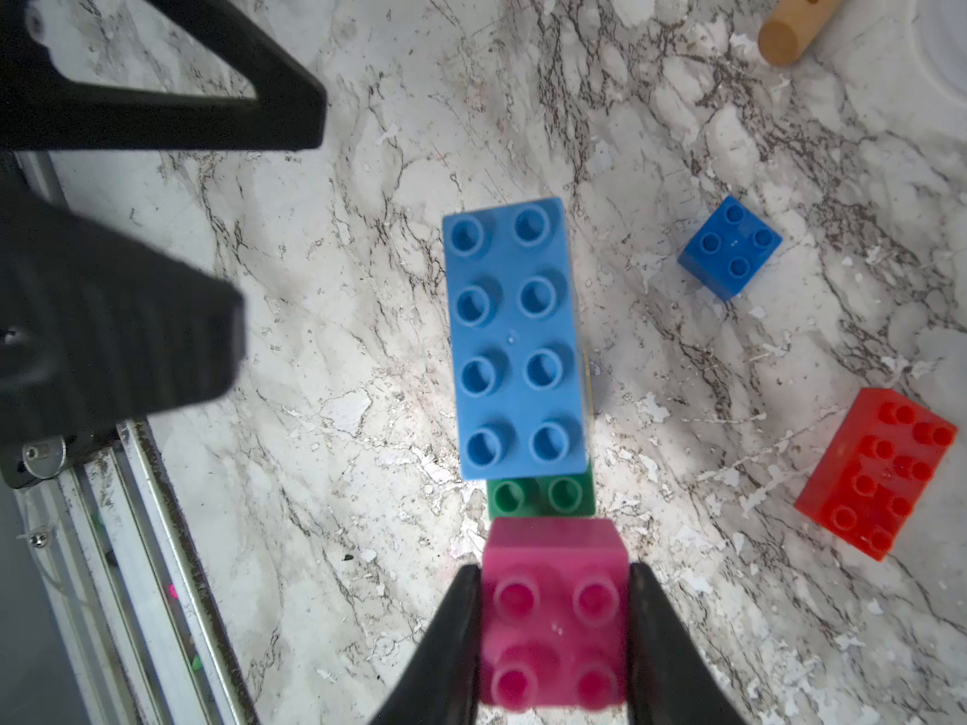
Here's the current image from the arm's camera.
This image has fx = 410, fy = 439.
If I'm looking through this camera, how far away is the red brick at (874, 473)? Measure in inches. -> 6.9 inches
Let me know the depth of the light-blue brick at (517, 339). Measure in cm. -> 9.8 centimetres
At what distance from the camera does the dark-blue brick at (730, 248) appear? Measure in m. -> 0.188 metres
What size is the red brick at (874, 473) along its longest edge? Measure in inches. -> 2.4 inches
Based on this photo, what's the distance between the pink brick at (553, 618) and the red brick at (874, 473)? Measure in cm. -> 17.1 centimetres
